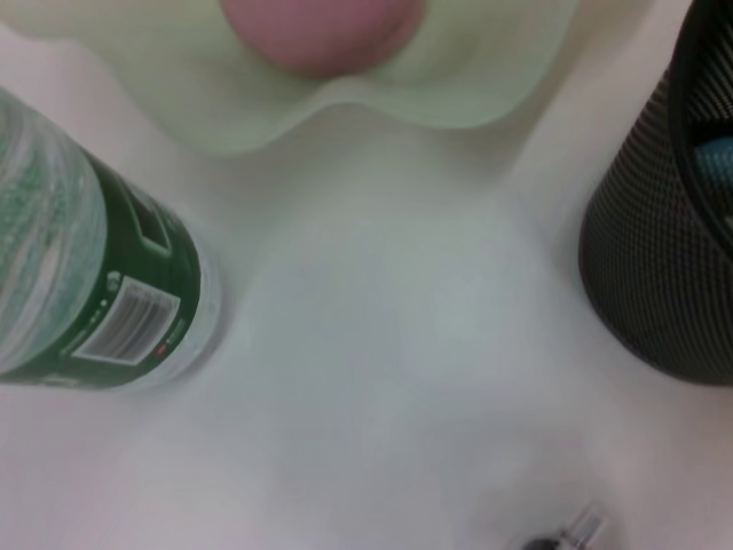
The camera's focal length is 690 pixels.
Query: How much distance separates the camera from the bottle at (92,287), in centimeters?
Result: 14.5
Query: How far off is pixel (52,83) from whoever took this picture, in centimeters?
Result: 24.9
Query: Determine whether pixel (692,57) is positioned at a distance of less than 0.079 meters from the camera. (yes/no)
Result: No
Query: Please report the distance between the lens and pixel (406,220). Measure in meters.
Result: 0.223
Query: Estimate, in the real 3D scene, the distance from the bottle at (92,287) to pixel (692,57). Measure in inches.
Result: 4.8
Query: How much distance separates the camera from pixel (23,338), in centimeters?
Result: 13.6
